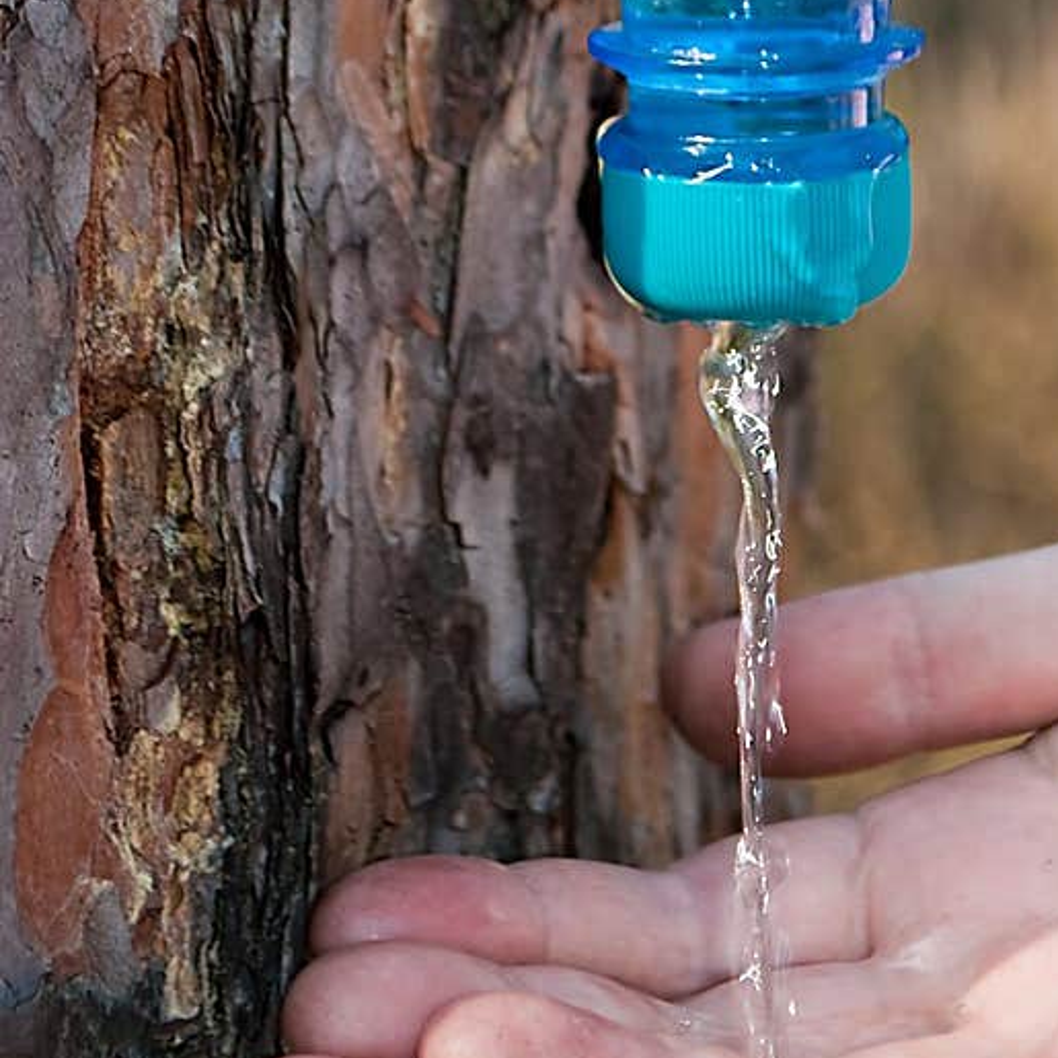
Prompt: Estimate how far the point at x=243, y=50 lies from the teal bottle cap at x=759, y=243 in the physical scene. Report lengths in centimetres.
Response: Roughly 5.7 centimeters

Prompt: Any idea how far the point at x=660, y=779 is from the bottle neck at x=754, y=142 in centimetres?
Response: Roughly 10.9 centimeters

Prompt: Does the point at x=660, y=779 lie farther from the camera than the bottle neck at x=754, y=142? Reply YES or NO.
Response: YES

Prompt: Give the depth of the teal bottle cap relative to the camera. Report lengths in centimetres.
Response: Roughly 44.4 centimeters

